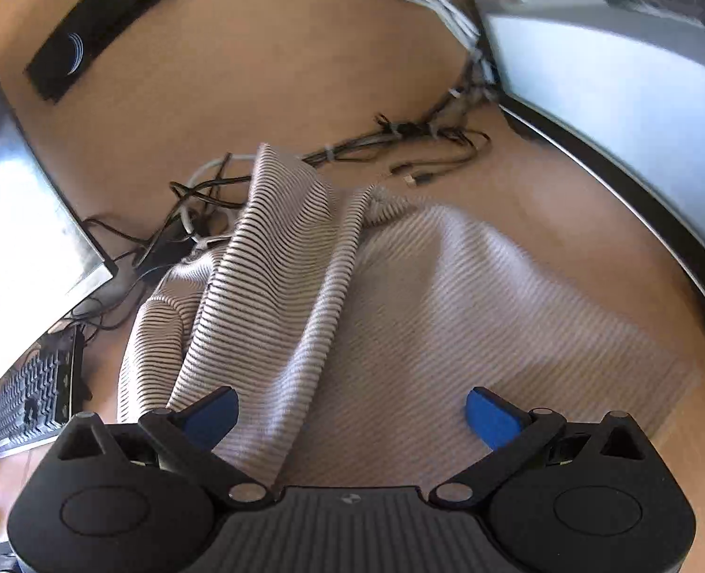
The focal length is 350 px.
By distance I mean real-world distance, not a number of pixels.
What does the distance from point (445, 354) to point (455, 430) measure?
0.041m

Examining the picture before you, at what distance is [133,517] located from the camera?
40 mm

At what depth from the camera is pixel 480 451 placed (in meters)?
0.135

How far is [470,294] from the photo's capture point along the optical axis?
189 mm

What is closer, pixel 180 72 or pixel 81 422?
pixel 81 422

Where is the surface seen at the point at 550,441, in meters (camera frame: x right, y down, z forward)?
(0.048, 0.037, 0.069)

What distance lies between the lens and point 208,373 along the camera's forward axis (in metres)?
0.190

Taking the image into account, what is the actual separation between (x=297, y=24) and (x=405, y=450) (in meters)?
0.396

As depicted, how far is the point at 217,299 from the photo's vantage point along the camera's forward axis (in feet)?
0.643

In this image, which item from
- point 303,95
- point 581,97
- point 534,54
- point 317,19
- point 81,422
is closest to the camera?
point 81,422

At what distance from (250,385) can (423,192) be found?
210mm

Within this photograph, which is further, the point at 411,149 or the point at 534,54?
the point at 411,149

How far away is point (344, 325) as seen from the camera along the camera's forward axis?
213 mm

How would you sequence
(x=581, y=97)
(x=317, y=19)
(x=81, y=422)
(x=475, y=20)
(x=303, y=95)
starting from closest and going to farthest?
(x=81, y=422) → (x=581, y=97) → (x=475, y=20) → (x=317, y=19) → (x=303, y=95)

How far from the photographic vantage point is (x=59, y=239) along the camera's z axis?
9.00 inches

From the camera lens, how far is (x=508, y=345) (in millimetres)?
160

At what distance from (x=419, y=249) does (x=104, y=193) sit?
45.8 cm

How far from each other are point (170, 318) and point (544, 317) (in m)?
0.257

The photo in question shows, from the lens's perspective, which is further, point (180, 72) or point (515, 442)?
point (180, 72)

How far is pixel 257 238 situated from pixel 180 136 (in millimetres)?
274

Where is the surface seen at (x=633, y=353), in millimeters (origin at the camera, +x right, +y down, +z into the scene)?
(131, 30, 124)

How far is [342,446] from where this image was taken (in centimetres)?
16.2

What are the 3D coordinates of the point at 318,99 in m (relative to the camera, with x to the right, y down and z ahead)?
(-0.038, -0.212, 0.360)
